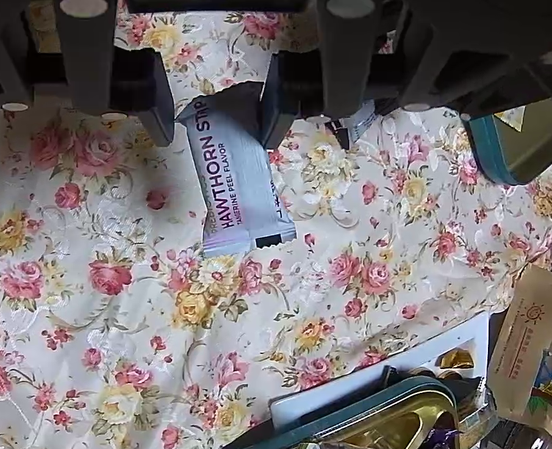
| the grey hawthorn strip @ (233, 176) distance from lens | 15cm |
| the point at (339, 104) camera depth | 9cm |
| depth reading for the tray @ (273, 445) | 28cm |
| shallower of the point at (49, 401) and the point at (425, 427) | the point at (49, 401) |
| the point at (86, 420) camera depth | 25cm |
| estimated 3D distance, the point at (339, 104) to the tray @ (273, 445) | 26cm |
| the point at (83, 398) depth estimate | 25cm |
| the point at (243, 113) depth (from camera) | 14cm |
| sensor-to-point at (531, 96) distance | 22cm |
